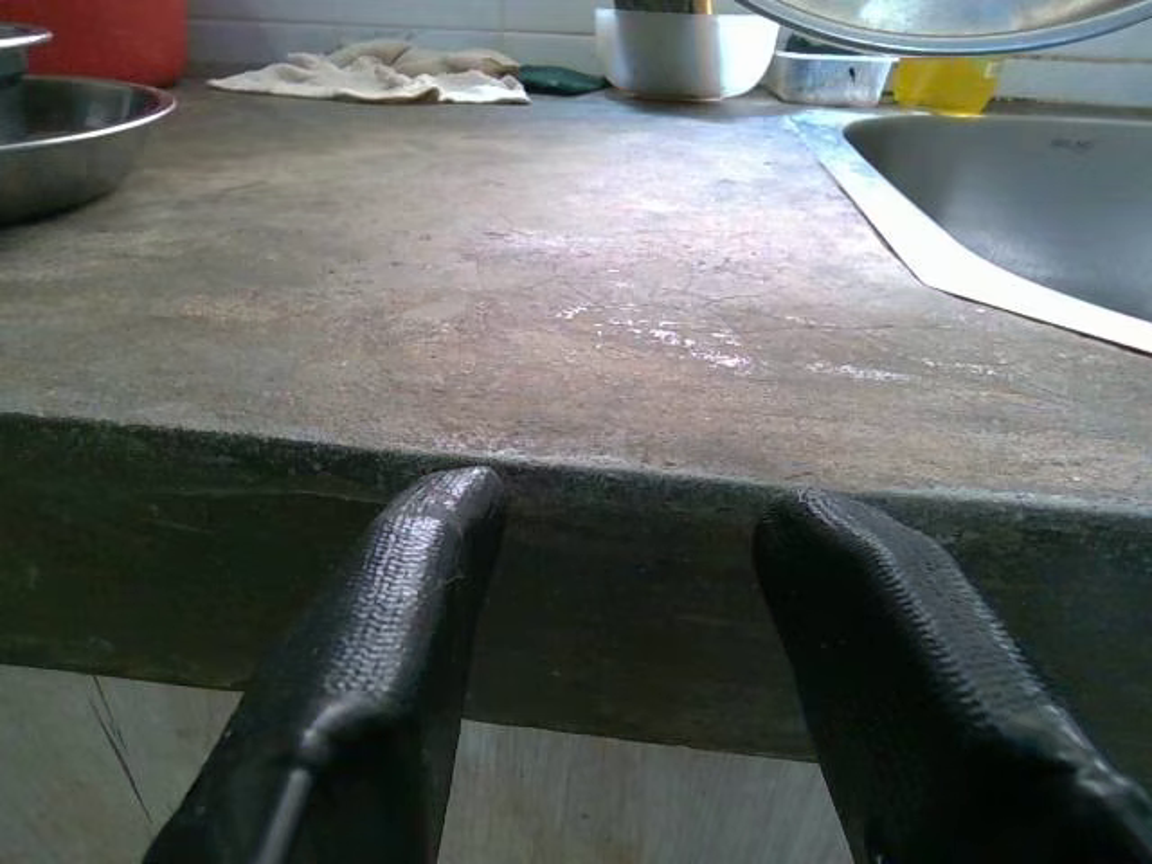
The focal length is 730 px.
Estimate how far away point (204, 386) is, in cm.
15.0
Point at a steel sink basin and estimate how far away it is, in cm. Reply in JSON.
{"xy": [1014, 211], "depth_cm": 57.5}
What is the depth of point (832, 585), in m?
0.08
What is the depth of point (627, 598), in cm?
14.4
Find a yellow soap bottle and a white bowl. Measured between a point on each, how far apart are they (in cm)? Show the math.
Yellow soap bottle: pixel (949, 85), depth ≈ 54.3 cm
White bowl: pixel (657, 54), depth ≈ 50.6 cm
Gap across the image ≈ 22.2 cm
Depth gap = 54.3 - 50.6 = 3.7 cm
Straight-line distance = √(gap across the image² + depth gap²) = √(22.2² + 3.7²) = 22.5 cm
